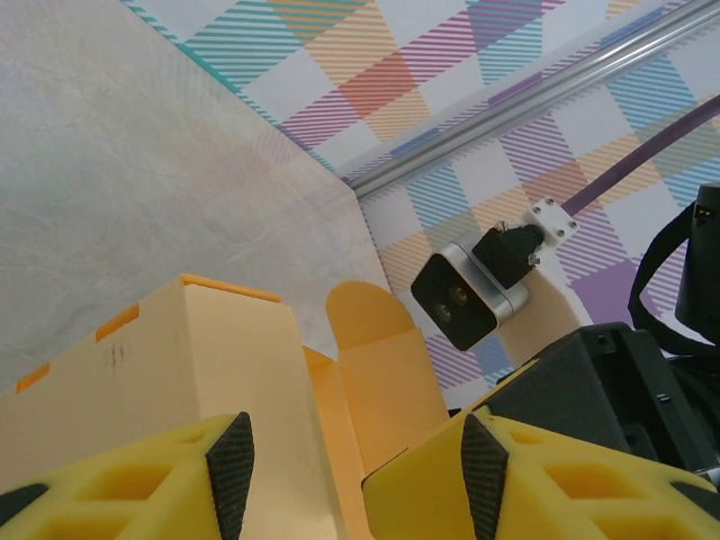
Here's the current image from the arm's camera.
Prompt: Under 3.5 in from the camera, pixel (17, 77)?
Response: No.

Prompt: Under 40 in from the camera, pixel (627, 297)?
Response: Yes.

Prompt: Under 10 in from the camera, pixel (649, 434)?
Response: Yes.

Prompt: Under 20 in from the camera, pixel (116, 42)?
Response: Yes.

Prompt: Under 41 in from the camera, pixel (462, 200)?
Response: Yes.

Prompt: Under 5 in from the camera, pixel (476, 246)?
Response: No.

